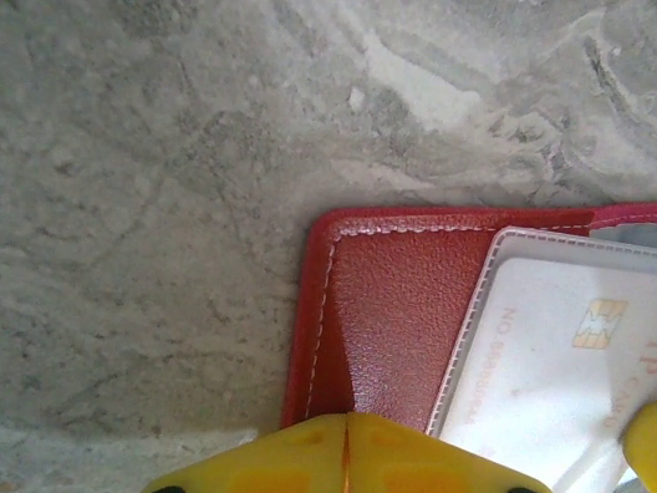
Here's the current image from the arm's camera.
Give the depth of the open red leather card holder at pixel 370,318 relative to the camera.
A) 12 mm B) 44 mm C) 23 mm D) 82 mm
-> D) 82 mm
what depth is the surface at 371,26 at
A) 65 mm B) 96 mm
-> A) 65 mm
How far from the camera would you say the surface at 349,40 is?
A) 64 mm B) 111 mm
-> A) 64 mm
Please tell me the depth of the surface at 565,296 as seen from the camera.
A) 53 mm B) 91 mm
-> B) 91 mm
Report the depth value at the surface at 146,206.
A) 106 mm B) 185 mm C) 61 mm
-> C) 61 mm
distance from camera to the surface at 386,270?
A) 112 mm B) 159 mm C) 79 mm D) 56 mm
-> C) 79 mm
What's the depth of the surface at 266,491 in this frame?
A) 136 mm B) 70 mm C) 36 mm D) 265 mm
-> B) 70 mm
